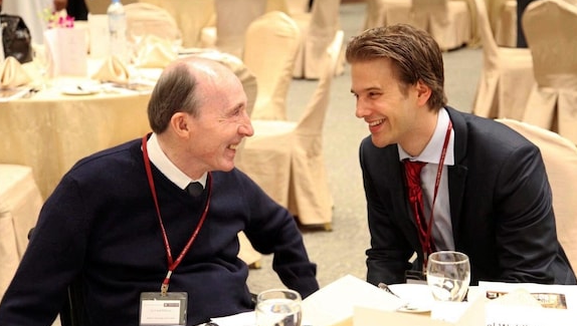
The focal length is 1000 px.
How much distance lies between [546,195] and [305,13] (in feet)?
22.7

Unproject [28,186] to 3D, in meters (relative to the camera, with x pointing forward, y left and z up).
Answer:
(4.14, 1.08, -0.10)

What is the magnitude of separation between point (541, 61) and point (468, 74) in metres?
2.81

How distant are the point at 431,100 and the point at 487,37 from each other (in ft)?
14.6

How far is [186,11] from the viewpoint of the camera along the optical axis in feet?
25.6

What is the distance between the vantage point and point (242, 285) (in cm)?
252

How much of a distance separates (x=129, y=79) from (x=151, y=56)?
1.38 feet

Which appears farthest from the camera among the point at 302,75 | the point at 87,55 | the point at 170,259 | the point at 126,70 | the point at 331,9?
the point at 302,75

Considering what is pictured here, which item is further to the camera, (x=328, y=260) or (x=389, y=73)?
(x=328, y=260)

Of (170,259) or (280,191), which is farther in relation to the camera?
(280,191)

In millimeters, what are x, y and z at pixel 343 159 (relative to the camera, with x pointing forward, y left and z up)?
(6338, -349, 19)

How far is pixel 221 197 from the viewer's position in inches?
97.6

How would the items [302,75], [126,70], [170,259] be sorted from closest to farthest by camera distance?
[170,259] < [126,70] < [302,75]

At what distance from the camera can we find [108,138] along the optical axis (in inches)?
165

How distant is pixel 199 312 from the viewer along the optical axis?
238 cm

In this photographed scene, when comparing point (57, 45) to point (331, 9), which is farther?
point (331, 9)

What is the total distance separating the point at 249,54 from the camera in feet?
18.2

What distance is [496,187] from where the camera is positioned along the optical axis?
97.9 inches

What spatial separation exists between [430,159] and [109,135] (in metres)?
2.02

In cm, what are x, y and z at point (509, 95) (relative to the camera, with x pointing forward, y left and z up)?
(684, -152, 46)

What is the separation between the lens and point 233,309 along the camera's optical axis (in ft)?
8.00

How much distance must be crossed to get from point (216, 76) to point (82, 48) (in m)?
2.48

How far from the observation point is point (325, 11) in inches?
293
